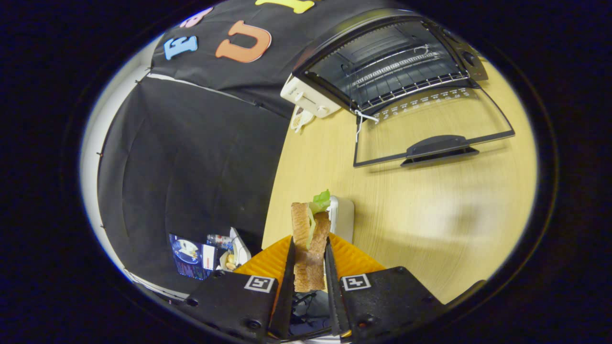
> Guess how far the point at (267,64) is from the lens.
About 0.549 m
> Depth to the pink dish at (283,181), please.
No pink dish visible
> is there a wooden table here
Yes
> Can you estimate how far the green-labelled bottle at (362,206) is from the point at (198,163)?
Green-labelled bottle not visible
